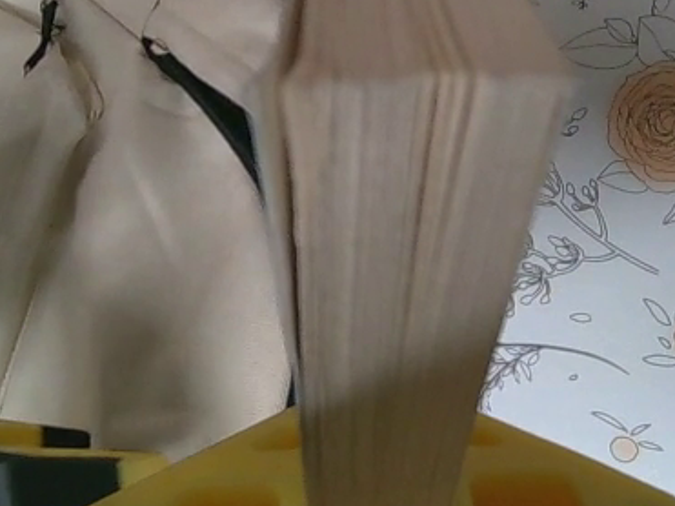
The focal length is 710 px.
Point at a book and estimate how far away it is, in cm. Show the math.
Pixel: (415, 88)
Edges: (260, 159), (528, 220)
Apparent size = sqrt((528 - 260)**2 + (220 - 159)**2) = 275 px
Real size ~ 1.9 cm
Distance from the camera = focal length * real size / apparent size = 710 * 1.9 / 275 = 4.9 cm
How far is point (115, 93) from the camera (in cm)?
34.4
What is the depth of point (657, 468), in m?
0.21
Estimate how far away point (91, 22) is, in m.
0.35
